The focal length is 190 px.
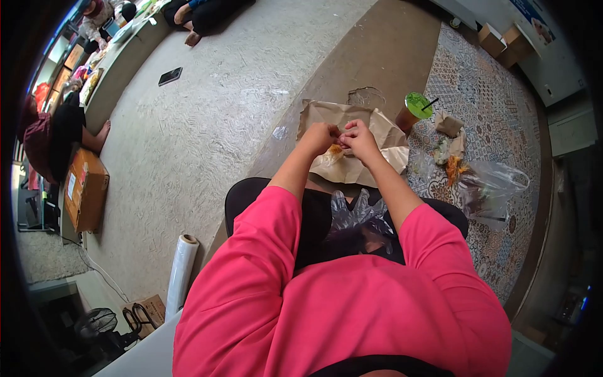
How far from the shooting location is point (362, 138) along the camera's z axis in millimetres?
391

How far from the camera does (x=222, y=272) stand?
8.36 inches

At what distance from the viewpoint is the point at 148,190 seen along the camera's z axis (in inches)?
24.63

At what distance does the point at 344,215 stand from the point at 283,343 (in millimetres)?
348

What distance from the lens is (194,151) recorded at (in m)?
0.64

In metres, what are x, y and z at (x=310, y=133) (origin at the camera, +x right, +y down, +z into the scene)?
(0.005, -0.114, 0.387)

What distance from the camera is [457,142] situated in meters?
0.54

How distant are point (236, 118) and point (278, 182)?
44.3cm

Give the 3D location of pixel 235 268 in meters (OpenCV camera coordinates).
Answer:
(-0.092, 0.100, 0.217)

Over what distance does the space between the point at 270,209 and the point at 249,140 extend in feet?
1.35

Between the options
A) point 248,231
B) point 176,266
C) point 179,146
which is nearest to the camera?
point 248,231

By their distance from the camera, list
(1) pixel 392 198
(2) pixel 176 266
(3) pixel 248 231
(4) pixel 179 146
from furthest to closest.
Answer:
(4) pixel 179 146
(2) pixel 176 266
(1) pixel 392 198
(3) pixel 248 231

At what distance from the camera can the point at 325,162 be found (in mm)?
584

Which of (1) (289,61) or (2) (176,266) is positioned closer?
(2) (176,266)

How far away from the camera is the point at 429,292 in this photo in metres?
0.18

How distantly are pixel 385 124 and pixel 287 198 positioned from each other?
1.319 ft

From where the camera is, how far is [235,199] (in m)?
0.39

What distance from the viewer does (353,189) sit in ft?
1.79

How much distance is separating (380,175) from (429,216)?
12.7 centimetres

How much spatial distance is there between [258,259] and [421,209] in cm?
28.9

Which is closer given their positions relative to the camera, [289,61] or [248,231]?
[248,231]

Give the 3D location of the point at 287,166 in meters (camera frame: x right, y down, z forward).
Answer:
(-0.039, -0.042, 0.359)
